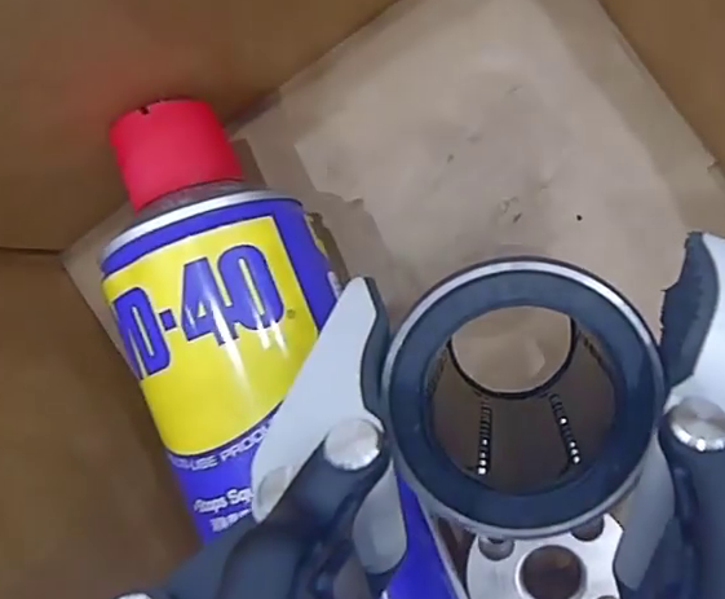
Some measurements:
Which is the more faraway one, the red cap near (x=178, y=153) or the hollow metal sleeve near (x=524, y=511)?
red cap

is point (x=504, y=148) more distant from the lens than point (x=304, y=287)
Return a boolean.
true

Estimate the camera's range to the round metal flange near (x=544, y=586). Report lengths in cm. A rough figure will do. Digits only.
20

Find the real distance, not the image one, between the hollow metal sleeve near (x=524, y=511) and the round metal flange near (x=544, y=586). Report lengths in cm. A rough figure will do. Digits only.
11

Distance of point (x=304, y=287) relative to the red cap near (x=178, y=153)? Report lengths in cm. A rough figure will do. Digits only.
6

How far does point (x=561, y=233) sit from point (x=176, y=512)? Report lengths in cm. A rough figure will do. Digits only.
16

